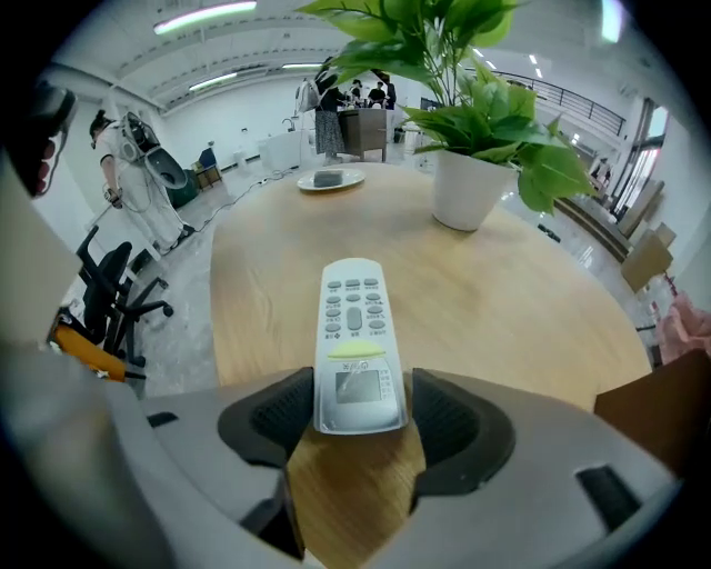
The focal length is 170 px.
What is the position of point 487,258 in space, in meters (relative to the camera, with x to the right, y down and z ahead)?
(0.156, -0.034, 0.172)

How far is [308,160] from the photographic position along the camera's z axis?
2.56 m

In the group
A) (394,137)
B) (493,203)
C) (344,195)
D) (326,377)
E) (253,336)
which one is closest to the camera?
(326,377)

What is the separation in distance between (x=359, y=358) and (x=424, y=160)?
122.66 inches

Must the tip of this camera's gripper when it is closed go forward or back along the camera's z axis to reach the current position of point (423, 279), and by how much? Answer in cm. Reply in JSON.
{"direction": "forward", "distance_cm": 5.1}

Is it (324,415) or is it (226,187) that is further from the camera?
(226,187)

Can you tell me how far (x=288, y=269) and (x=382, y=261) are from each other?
0.10 m

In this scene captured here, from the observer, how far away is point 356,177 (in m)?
0.32

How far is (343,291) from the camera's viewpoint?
12.6 centimetres

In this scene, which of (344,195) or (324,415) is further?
(344,195)

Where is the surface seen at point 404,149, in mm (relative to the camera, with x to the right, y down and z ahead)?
(985, -2860, 2873)

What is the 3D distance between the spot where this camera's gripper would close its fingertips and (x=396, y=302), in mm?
67

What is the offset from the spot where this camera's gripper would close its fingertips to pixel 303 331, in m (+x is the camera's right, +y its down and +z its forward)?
(-0.037, -0.016, 0.025)

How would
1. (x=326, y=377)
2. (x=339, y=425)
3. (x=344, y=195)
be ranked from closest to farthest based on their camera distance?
1. (x=339, y=425)
2. (x=326, y=377)
3. (x=344, y=195)

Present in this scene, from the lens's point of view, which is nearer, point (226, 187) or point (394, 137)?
point (226, 187)

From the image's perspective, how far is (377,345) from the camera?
0.328ft

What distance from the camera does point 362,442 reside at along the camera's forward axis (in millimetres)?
80

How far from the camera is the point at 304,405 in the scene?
0.08m

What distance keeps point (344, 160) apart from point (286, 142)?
3.773ft

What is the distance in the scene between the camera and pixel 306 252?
0.19m

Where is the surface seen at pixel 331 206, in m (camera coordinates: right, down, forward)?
(-0.044, -0.134, 0.264)

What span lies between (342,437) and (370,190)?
351 mm

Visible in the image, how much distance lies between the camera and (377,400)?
0.281 feet

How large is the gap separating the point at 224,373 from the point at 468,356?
0.638 ft

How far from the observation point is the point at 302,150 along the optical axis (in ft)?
7.92

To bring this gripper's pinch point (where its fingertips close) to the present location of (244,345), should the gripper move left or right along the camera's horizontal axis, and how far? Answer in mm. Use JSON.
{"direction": "left", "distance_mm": 90}

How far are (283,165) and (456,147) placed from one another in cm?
332.6
